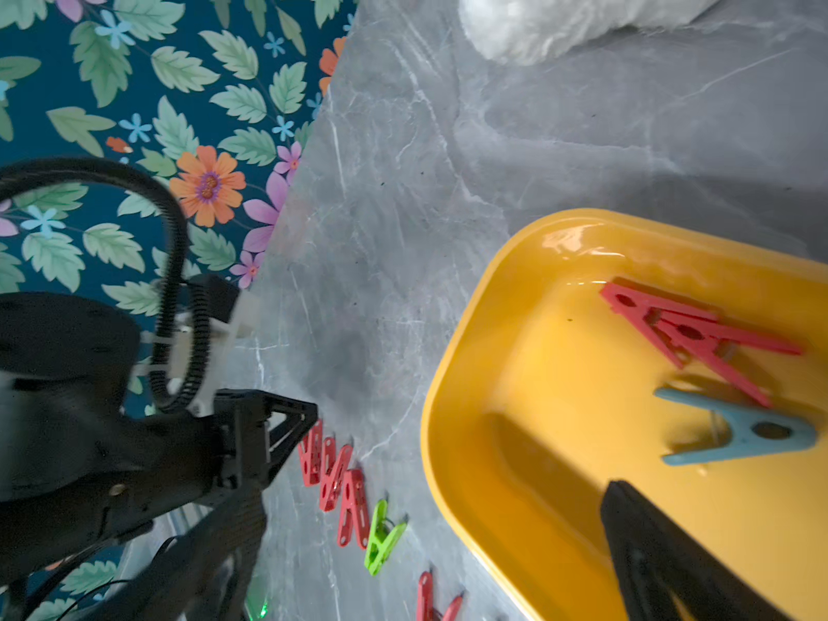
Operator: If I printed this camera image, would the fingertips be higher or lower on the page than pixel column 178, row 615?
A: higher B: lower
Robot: A: higher
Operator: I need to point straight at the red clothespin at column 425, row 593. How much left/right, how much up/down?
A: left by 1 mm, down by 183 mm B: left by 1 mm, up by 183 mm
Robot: A: left by 1 mm, down by 183 mm
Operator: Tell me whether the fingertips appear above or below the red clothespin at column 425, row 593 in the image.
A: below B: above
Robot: B: above
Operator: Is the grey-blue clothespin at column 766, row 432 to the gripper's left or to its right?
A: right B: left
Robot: A: right
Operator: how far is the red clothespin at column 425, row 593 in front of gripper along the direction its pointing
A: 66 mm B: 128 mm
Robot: A: 66 mm
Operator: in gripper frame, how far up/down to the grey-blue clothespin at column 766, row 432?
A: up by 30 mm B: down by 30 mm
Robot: B: down by 30 mm
